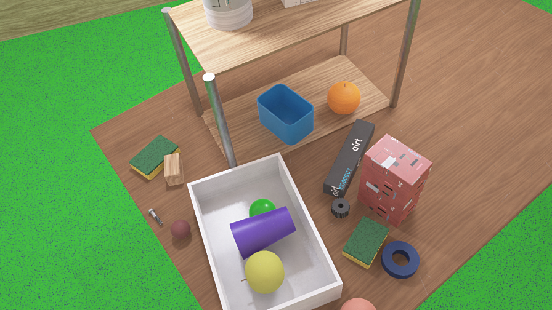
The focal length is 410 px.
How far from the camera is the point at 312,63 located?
113.0 centimetres

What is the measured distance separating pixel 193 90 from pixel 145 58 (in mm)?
1858

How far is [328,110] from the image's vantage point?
1.013 m

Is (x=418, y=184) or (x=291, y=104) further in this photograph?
(x=291, y=104)

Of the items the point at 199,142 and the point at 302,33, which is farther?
the point at 199,142

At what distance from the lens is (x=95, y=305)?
1.708m

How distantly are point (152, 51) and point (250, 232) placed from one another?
223.5cm

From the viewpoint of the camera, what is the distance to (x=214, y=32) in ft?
2.450

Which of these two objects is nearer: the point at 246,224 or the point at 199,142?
the point at 246,224

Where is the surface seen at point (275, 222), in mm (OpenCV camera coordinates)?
(-1, 124, 749)

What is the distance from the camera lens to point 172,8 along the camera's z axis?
80.2 centimetres

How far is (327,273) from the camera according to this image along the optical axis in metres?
0.754

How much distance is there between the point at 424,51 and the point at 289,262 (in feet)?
2.309

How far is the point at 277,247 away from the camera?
2.659 feet

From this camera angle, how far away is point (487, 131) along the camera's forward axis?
3.106 feet

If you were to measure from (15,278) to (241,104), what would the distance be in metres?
1.462

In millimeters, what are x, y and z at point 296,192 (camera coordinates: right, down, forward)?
(39, 74, 798)

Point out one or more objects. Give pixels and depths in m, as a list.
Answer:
- box [349,158]: 0.883 m
- bin [287,112]: 1.014 m
- cup [262,230]: 0.743 m
